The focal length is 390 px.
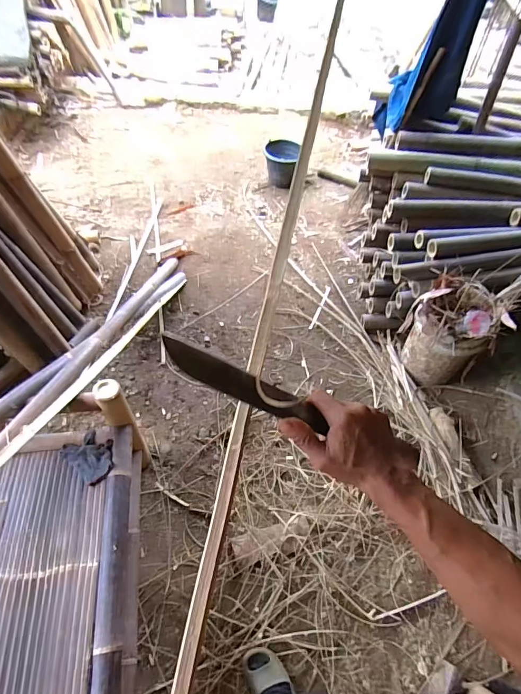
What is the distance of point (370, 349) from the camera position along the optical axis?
6.090 ft

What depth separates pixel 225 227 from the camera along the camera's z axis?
2.478 meters

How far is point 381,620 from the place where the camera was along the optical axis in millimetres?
1152

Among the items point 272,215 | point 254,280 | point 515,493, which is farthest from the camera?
point 272,215

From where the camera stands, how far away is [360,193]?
7.940 feet

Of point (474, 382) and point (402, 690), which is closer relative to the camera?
point (402, 690)

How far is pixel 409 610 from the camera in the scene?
1.160 m

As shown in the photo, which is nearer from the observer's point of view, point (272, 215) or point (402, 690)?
point (402, 690)

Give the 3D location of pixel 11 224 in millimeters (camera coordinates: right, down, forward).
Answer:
(-955, -444, 1605)

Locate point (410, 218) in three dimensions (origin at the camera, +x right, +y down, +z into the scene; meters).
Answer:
(0.689, -0.558, 1.903)

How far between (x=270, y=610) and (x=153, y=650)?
0.384 metres

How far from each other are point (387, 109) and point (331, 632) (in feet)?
8.663

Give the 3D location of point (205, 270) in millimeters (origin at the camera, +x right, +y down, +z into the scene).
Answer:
(-295, -384, 2212)

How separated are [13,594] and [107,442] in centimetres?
45.7

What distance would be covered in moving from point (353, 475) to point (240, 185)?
2.641 m

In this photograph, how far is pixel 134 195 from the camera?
2642mm

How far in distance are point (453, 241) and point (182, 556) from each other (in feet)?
5.212

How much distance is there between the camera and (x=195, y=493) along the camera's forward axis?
1405mm

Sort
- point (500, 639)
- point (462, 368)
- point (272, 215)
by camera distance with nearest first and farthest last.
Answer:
1. point (500, 639)
2. point (462, 368)
3. point (272, 215)

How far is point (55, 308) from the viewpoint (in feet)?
5.743

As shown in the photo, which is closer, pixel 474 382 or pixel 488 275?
pixel 488 275

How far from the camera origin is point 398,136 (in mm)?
2098

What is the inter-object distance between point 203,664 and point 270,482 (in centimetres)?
63.6
